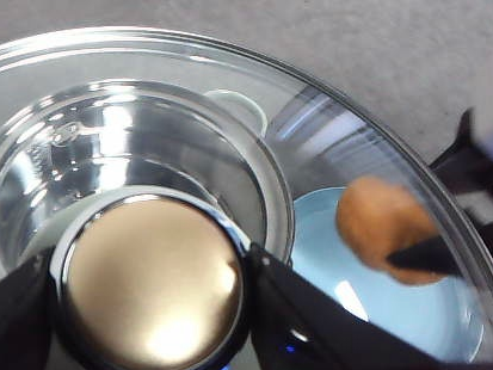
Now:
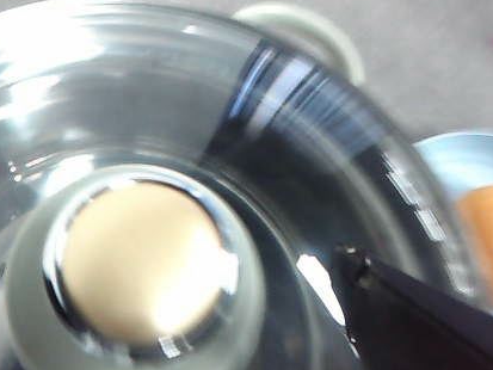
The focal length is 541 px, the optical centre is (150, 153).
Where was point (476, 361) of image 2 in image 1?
on the gripper
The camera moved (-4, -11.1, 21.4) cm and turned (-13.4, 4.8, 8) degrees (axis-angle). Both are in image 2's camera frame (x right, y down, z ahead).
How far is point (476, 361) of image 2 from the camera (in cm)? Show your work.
In image 1: it moves with the camera, so can't triangulate
Depth: about 8.5 cm
